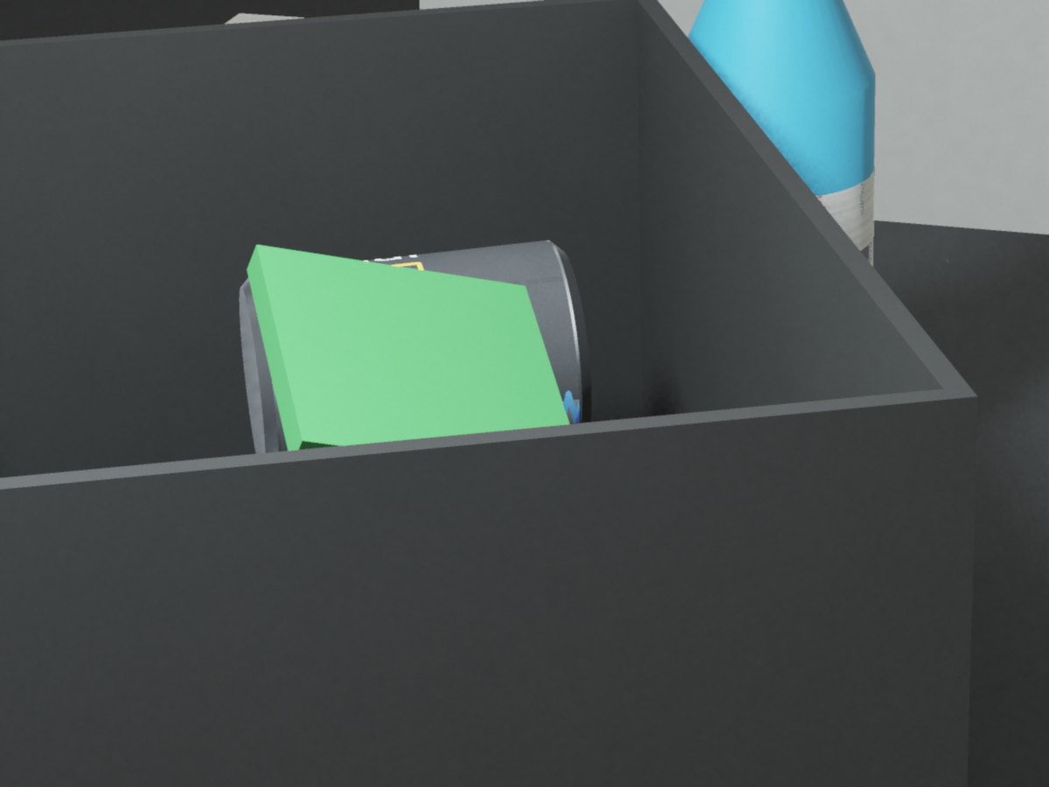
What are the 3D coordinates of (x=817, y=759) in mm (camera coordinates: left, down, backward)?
(-79, 98, -894)

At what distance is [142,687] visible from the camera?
33.49 inches

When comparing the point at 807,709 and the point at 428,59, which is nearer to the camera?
the point at 807,709

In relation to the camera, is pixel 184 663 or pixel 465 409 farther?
pixel 465 409

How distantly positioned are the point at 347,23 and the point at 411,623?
397 millimetres

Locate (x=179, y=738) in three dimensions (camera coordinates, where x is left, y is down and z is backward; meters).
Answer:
(0.089, 0.089, -0.858)

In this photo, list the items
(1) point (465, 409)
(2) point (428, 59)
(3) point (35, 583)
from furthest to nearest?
1. (2) point (428, 59)
2. (1) point (465, 409)
3. (3) point (35, 583)

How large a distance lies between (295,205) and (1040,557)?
1.041ft

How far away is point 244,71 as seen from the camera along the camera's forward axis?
1.203 metres

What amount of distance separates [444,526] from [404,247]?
401mm

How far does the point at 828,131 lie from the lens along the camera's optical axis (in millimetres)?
1216

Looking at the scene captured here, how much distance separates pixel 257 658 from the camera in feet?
2.800

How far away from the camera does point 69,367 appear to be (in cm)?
123.4

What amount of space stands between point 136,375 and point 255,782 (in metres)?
0.395

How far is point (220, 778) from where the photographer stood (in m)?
0.864

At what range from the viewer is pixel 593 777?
34.81 inches

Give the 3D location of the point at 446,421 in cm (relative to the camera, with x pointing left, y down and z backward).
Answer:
(2.3, 0.8, -97.1)

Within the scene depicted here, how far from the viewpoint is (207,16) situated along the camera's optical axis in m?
5.074

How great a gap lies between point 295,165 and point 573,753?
39.6 cm

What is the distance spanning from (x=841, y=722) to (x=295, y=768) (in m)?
0.147

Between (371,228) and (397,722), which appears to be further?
(371,228)

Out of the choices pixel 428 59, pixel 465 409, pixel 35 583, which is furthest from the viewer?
pixel 428 59

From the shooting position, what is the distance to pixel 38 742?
0.851 meters
